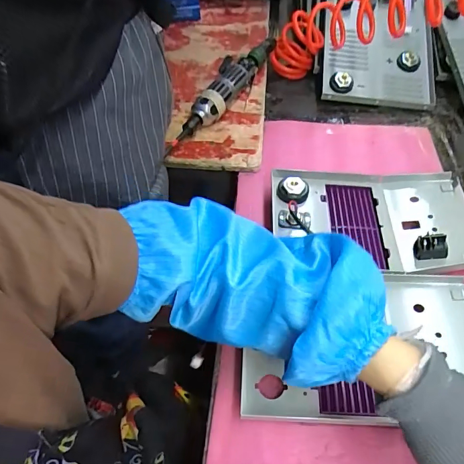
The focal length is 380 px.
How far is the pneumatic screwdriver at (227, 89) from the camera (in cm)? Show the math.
Opposite edges: (273, 37), (166, 155)
Real size parallel to the image plane ~ 24.4 cm
Size in pixels = sqrt((273 - 166)**2 + (155 - 37)**2) = 159 px
Distance = focal length * real size / size in pixels = 380 * 24.4 / 159 = 58.3 cm
